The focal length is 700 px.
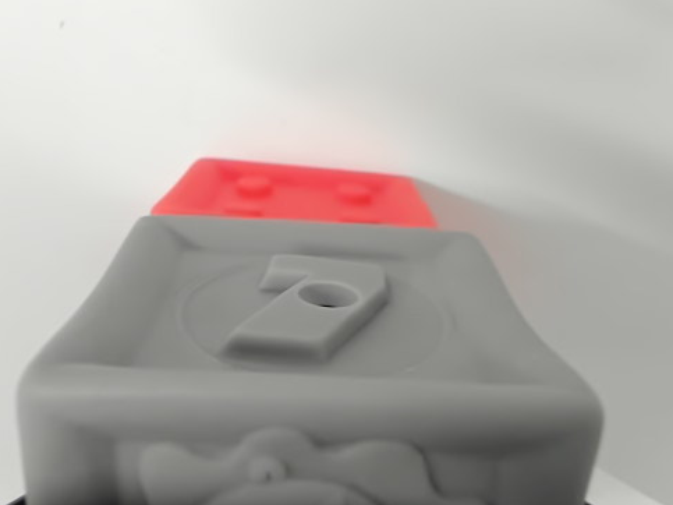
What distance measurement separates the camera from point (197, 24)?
6.40 inches

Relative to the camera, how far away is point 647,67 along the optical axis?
169 millimetres

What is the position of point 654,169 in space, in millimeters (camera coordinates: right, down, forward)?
(79, -21, 178)

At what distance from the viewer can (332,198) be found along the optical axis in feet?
0.504

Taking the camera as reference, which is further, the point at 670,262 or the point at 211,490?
the point at 670,262

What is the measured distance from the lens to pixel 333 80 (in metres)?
0.168

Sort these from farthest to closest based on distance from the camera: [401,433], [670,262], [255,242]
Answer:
[670,262] → [255,242] → [401,433]

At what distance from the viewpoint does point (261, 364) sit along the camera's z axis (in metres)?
0.078

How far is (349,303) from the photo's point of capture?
90 millimetres

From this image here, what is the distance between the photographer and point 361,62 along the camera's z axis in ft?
0.546

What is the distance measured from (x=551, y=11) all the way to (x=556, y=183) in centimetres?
4.1

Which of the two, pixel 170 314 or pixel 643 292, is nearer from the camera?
pixel 170 314

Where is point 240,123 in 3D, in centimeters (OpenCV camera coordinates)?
(-2.3, -3.1, 17.0)

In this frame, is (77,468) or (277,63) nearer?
(77,468)

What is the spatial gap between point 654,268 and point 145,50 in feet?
0.455

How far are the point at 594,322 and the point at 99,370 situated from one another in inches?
5.95

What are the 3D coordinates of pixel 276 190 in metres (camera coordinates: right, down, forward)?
(-0.013, -0.014, 0.156)

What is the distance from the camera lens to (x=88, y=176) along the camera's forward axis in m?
0.173

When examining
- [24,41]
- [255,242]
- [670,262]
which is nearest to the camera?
[255,242]

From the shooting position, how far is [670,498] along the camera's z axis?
20.9 centimetres

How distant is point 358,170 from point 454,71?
0.033 m
